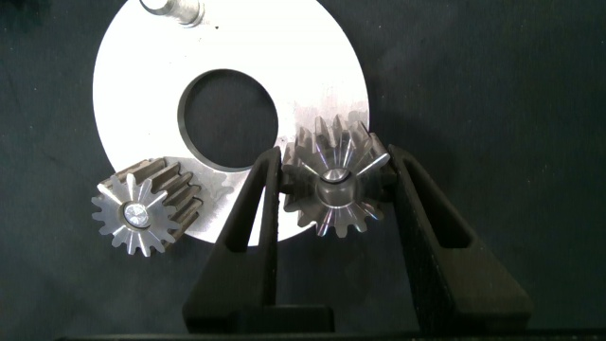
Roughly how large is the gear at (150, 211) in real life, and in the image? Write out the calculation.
Physical size ≈ 3.9 cm
Edges: (129, 168), (167, 245)
Apparent size = √((167 − 129)² + (245 − 168)²) = 86 px
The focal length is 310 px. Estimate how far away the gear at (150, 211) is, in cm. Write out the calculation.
Distance from the camera = focal length × physical size / apparent size = 310 × 3.9 / 86 = 14.1 cm
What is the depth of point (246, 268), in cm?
7.2
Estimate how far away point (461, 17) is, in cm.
13.6
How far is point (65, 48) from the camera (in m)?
0.151
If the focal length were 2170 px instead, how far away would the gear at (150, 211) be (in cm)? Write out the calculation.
Distance from the camera = focal length × physical size / apparent size = 2170 × 3.9 / 86 = 98.4 cm
